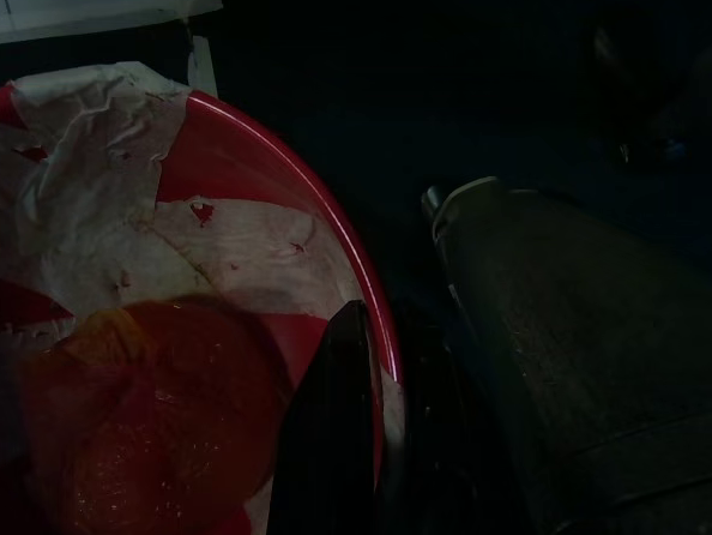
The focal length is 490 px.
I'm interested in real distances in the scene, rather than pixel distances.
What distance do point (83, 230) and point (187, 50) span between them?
512mm

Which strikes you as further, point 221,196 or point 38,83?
point 221,196

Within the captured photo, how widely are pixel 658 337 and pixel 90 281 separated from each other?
0.149m

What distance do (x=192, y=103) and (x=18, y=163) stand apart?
50mm

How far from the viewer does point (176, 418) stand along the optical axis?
12.2cm

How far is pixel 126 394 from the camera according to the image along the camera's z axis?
0.125m

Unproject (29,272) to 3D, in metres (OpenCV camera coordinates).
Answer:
(-0.093, 0.002, 0.138)

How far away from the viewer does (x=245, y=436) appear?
12.8 centimetres

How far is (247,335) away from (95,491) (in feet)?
0.181

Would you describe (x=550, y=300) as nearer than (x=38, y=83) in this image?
No

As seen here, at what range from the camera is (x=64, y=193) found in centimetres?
12.5

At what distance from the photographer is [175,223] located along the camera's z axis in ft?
0.462

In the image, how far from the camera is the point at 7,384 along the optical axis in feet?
0.442

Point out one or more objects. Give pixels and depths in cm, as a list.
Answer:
- red bowl (261, 246): 13.7 cm

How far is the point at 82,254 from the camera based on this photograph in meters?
0.140

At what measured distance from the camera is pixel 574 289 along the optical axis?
0.130 m

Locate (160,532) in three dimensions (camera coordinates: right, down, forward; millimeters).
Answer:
(-51, 69, 126)
